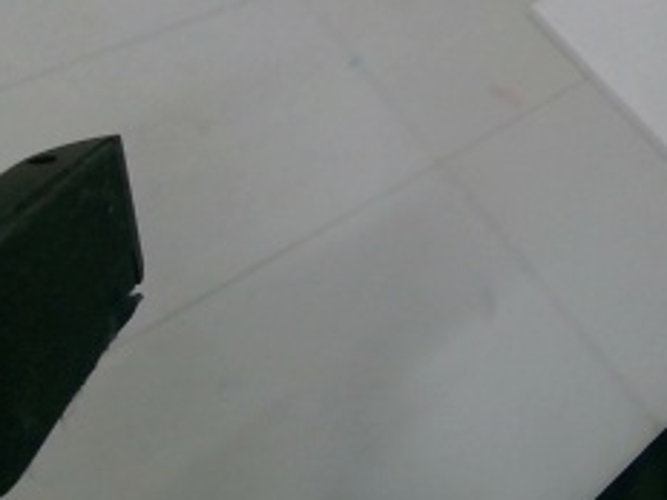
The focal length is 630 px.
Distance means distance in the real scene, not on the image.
What's the spatial distance between the spot at pixel (587,334) and the spot at pixel (544,306)? -> 0.6 in
How far from the camera would you say the spot at pixel (573,349) is? -> 7.2 in
So how far away from us is the spot at pixel (587,334) in this picture? -> 7.3 in
How far is the spot at pixel (219,30) from where the picture was taken? -> 8.7 in
Estimate depth: the spot at pixel (392,234). -> 7.6 in
Quick one: the spot at pixel (544,306) or the spot at pixel (570,116), which is farther out from the camera? -> the spot at pixel (570,116)
